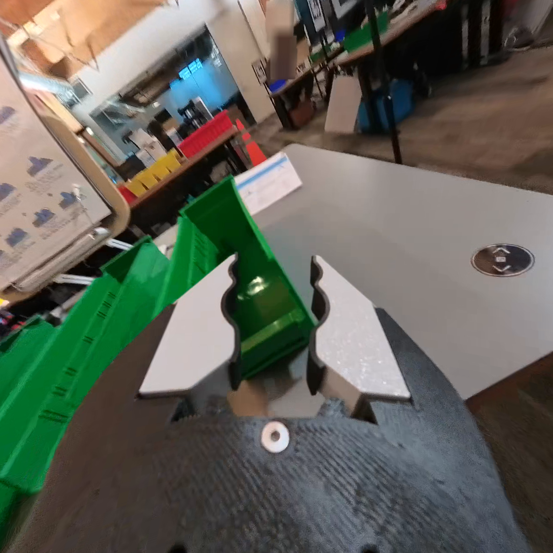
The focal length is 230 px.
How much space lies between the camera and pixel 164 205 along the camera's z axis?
7.161 feet

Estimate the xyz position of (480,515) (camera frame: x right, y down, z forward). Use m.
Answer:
(0.037, 0.044, 0.042)

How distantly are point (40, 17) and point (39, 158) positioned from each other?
5.676 m

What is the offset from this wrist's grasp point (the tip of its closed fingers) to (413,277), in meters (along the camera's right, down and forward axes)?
(0.122, 0.015, 0.055)

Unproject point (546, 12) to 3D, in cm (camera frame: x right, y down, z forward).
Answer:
(196.4, -192.0, 168.9)

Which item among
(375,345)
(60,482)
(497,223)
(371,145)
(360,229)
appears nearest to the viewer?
(60,482)

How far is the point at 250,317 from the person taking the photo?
0.908 feet

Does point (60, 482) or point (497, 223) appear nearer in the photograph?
point (60, 482)

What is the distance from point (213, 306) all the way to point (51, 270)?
557 millimetres

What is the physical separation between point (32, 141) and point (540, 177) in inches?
69.07

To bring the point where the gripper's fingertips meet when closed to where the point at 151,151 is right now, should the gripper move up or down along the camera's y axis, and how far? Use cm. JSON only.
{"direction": "up", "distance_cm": 98.4}

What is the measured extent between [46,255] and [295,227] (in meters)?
0.487

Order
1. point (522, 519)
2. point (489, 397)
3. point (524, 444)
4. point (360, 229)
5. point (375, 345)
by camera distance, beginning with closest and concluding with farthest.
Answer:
point (375, 345), point (489, 397), point (360, 229), point (522, 519), point (524, 444)

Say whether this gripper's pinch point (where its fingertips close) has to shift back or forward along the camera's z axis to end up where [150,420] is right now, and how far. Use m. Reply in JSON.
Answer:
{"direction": "back", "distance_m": 0.097}

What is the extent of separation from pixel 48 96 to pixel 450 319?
756.1 centimetres

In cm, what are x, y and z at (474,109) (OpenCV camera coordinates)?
(143.4, -121.4, 168.2)

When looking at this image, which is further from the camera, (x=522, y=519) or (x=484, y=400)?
(x=522, y=519)

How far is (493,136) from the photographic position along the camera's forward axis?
138.3cm

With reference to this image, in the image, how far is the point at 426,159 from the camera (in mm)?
1561

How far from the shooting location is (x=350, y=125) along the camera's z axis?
234.0cm

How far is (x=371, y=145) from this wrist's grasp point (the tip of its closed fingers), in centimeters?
247.7

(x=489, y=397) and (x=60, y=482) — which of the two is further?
(x=489, y=397)

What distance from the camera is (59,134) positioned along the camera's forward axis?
41.8 centimetres

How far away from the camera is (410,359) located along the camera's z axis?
0.071 meters

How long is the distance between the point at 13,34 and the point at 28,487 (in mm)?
6193

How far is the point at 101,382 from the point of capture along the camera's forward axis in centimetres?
6.4

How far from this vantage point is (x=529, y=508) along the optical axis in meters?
0.516
